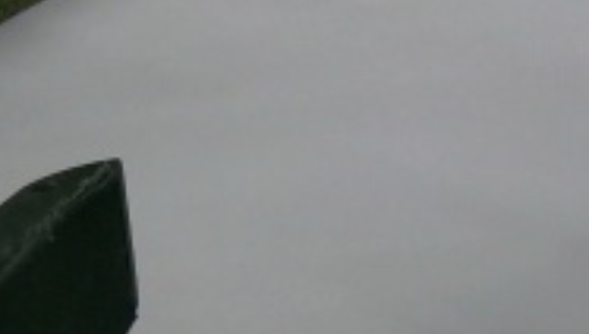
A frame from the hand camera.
Depth estimate for the spot at (x=200, y=14), please. Roughly is fine.
Answer: Approximately 42 centimeters
Where along the depth axis is the spot at (x=45, y=278), counting from the camera? Roughly is fine.
Answer: Approximately 8 centimeters
Determine whether the spot at (x=474, y=263) is positioned farther from the camera than the spot at (x=105, y=146).
Answer: Nope
is the spot at (x=61, y=218) further away than 20 centimeters from cam
Answer: Nope
The spot at (x=455, y=11): less than 20 centimeters from camera?
Answer: Nope
